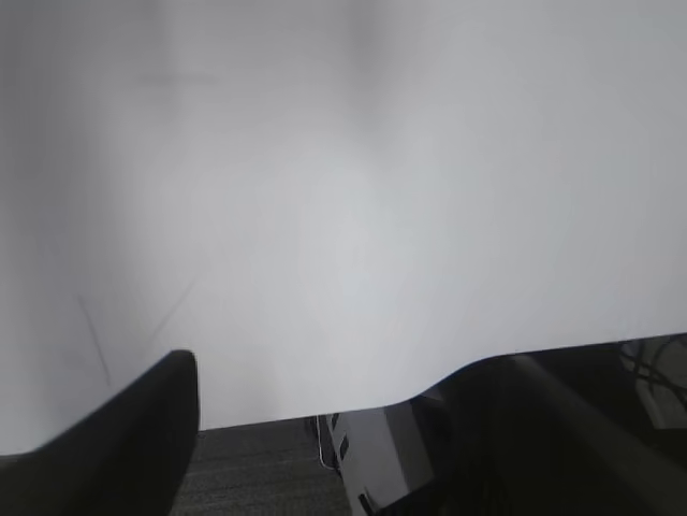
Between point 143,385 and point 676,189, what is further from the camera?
point 676,189

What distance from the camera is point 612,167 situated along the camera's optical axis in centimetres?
24.0

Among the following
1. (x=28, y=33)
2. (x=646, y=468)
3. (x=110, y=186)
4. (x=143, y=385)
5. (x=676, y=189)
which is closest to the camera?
(x=646, y=468)

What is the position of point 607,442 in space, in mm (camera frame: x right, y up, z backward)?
(42, -32, -84)

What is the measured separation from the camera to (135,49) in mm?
200

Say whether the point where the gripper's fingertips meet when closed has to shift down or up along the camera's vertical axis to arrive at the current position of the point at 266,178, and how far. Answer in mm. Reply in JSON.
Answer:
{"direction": "up", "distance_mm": 58}

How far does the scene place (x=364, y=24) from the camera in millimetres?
205

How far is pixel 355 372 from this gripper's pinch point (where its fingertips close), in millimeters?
155

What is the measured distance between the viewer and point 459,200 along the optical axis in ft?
0.784

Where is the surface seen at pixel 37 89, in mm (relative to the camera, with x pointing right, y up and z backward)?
(-116, 57, -202)

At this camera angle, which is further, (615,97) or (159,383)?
(615,97)

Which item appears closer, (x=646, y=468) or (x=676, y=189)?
(x=646, y=468)

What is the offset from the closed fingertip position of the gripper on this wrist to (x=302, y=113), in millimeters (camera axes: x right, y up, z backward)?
(-19, 84, -96)

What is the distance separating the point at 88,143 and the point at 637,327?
0.907ft

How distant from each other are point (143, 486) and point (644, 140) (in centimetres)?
23.8

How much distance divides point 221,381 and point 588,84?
0.711 feet

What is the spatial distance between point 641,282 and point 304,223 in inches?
6.78

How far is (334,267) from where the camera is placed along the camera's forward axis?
0.246 metres

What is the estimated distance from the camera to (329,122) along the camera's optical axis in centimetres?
21.9

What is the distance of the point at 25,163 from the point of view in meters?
0.212

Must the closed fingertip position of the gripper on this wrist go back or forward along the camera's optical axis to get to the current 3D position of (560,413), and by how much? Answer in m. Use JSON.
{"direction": "back", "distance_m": 0.028}

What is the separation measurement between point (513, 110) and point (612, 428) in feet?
0.536

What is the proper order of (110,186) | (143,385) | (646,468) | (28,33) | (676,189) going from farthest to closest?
(676,189) > (110,186) > (28,33) > (143,385) > (646,468)

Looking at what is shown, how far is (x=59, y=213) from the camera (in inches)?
8.74

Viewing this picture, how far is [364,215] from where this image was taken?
0.778 feet

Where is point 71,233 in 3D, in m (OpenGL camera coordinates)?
(-0.116, 0.003, -0.226)

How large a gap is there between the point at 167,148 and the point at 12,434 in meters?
0.169
